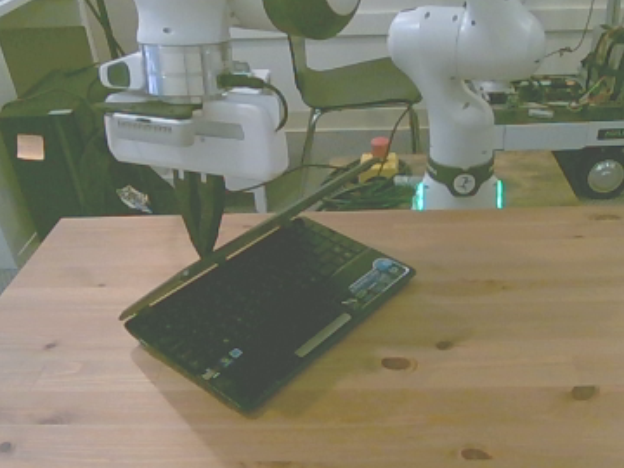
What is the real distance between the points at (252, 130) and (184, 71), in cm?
8.0
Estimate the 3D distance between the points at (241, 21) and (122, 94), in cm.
13.8
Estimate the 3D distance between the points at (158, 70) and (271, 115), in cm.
10.9
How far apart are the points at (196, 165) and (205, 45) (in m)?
0.118
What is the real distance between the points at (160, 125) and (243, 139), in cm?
9.7
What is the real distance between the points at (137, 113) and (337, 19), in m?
0.224
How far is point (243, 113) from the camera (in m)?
0.629
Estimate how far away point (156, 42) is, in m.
0.623
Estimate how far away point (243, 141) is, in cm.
64.1
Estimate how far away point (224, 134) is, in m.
0.647
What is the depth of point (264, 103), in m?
0.632
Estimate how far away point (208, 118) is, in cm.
65.0
